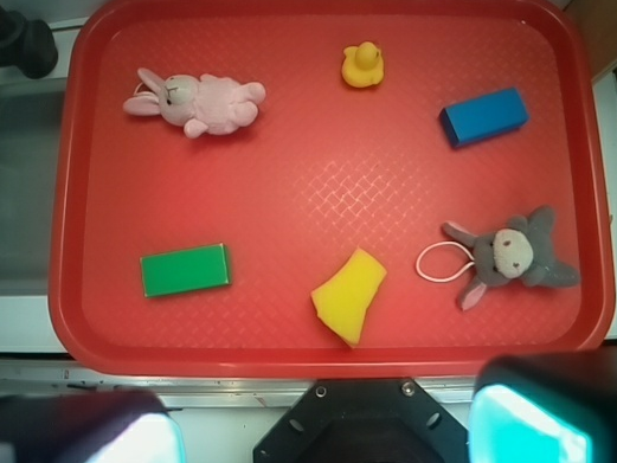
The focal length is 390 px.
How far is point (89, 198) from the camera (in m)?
0.291
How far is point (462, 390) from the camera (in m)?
0.278
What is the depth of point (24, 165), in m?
0.296
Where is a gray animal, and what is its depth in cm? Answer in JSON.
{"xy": [511, 255], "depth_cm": 25.9}
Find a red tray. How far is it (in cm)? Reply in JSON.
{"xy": [326, 352], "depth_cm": 28.1}
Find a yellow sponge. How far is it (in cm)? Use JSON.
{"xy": [351, 295], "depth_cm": 26.0}
